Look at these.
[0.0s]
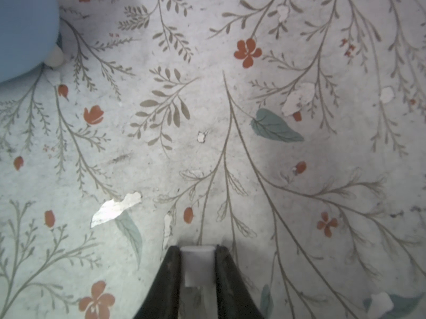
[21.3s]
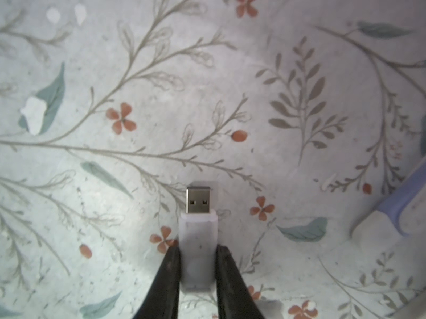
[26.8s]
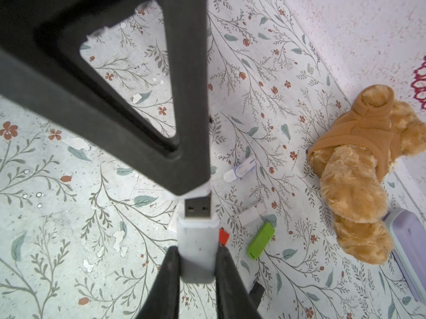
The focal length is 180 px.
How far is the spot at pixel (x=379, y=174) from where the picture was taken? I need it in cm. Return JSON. {"answer_cm": 29.8}
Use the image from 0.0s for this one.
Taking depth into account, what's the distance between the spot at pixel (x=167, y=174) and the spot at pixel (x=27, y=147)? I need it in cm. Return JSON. {"answer_cm": 8.5}
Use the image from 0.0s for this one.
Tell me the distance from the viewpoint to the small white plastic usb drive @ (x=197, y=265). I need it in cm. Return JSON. {"answer_cm": 9.2}
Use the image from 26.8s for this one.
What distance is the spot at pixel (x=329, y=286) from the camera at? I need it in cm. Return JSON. {"answer_cm": 33.3}
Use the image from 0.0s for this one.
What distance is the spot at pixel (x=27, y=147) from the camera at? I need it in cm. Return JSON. {"answer_cm": 9.6}
